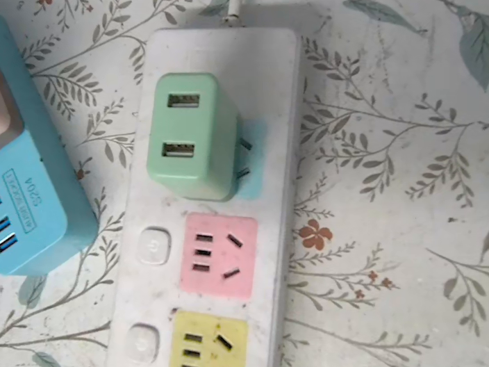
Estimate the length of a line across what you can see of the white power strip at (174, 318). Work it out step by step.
Actual size: about 7.7 cm
Edges: (114, 313), (280, 329)
Size in the image = sqrt((280 - 114)^2 + (329 - 313)^2) = 167 px
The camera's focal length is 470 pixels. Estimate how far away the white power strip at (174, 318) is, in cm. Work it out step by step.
Depth = focal length * actual size / size in the image = 470 * 7.7 / 167 = 21.7 cm
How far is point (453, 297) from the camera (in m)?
0.211
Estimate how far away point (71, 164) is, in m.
0.272
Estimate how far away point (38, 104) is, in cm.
27.4
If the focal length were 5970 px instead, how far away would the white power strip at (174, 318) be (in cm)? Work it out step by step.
Depth = focal length * actual size / size in the image = 5970 * 7.7 / 167 = 275.3 cm
